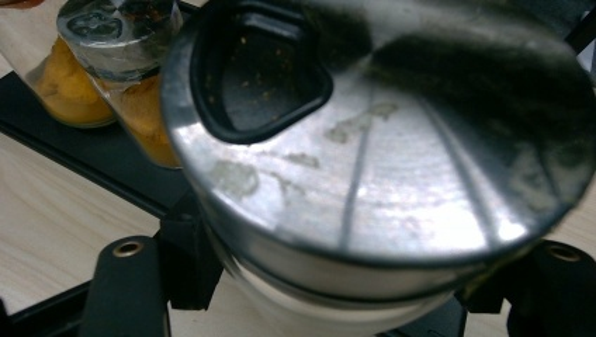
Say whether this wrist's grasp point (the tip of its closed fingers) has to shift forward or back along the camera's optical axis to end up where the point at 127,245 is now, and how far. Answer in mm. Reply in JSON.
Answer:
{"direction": "back", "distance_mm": 42}

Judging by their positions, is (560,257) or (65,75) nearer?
(560,257)

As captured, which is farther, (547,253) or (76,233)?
(76,233)

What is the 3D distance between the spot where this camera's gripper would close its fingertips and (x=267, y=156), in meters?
0.06

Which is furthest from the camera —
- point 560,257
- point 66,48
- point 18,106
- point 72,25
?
point 18,106

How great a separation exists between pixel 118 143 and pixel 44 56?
0.07 metres

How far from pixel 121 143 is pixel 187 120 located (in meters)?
0.21

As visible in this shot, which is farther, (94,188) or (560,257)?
(94,188)

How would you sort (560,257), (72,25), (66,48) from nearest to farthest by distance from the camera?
(560,257) < (72,25) < (66,48)

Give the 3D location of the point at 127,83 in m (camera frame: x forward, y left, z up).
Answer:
(0.153, 0.086, 0.043)

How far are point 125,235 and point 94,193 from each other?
4.3 centimetres

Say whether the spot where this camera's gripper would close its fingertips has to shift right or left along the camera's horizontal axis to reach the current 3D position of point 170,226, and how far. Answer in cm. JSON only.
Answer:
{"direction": "left", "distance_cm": 4.0}

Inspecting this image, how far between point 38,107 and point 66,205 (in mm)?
95

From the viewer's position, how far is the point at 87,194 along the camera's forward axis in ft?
0.72

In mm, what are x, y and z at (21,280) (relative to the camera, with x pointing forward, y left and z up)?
(189, 171, -69)

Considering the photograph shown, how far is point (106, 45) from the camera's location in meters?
0.14

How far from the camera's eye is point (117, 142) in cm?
23.4

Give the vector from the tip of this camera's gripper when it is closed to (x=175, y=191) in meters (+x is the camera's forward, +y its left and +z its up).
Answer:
(0.104, 0.096, -0.008)

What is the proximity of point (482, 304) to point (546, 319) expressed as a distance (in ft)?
0.07

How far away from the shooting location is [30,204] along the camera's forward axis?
21.4cm

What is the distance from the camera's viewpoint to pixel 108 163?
0.737ft

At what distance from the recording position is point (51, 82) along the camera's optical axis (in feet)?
0.64

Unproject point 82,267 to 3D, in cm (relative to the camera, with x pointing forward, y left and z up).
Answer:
(19.4, 13.8, -6.3)

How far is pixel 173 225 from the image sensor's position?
0.245ft

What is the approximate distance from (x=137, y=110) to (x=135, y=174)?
68mm

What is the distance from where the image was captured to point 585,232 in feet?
0.75

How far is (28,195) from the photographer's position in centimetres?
21.7
